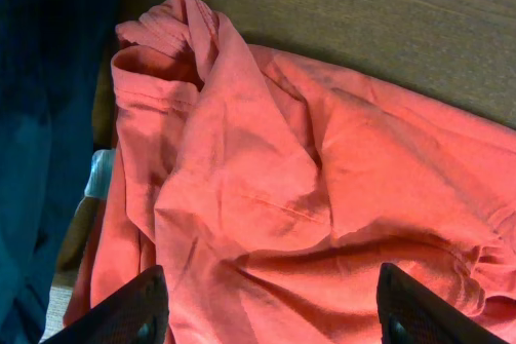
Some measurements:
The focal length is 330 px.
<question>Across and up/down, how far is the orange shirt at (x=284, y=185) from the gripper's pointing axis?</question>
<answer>Right by 0.7 cm, down by 3.2 cm.</answer>
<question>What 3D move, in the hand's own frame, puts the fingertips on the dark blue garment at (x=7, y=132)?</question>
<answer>Left by 12.4 cm, up by 1.7 cm, forward by 7.4 cm.</answer>
